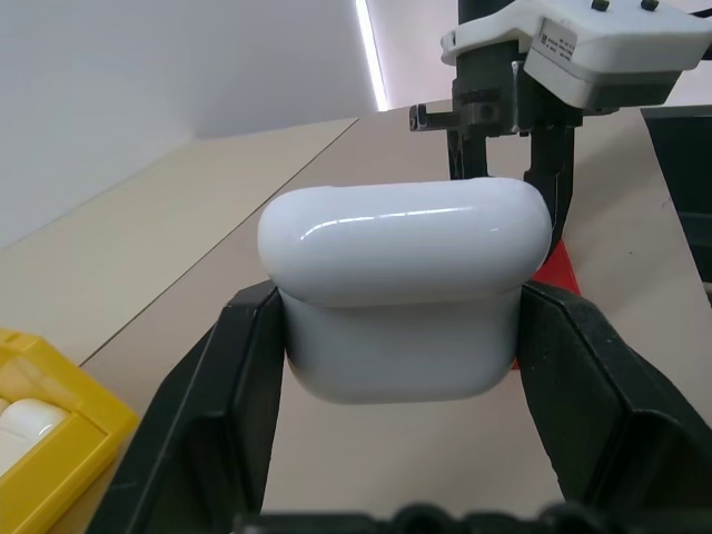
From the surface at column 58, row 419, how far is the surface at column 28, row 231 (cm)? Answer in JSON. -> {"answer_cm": 52.0}
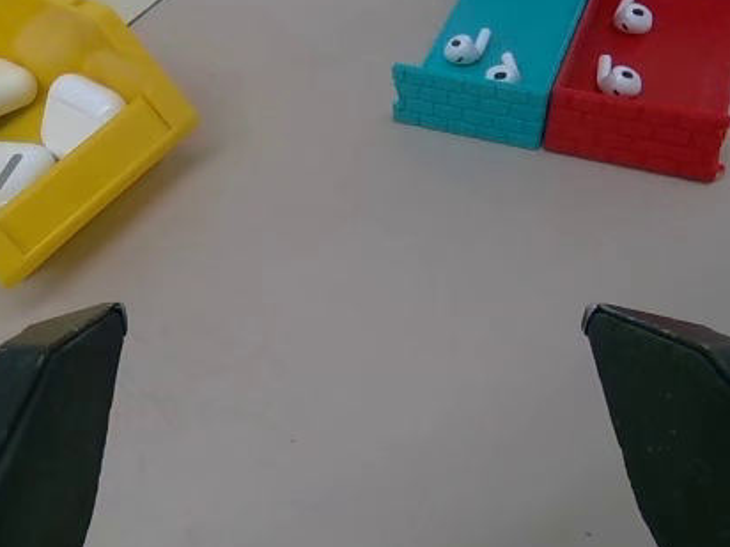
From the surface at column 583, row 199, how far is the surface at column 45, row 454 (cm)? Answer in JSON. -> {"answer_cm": 27.0}
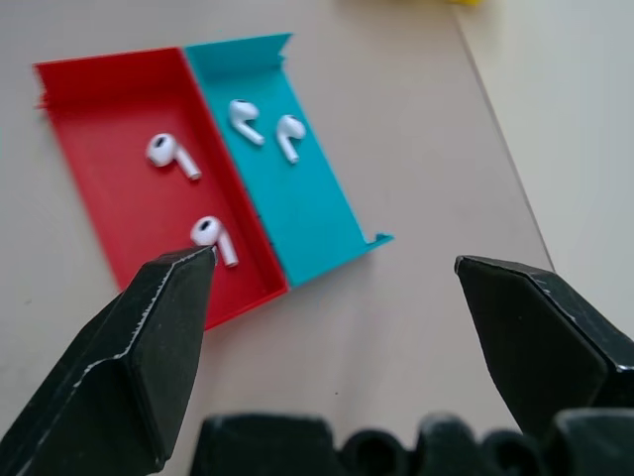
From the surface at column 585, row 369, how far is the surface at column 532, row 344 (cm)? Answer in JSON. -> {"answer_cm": 1.2}
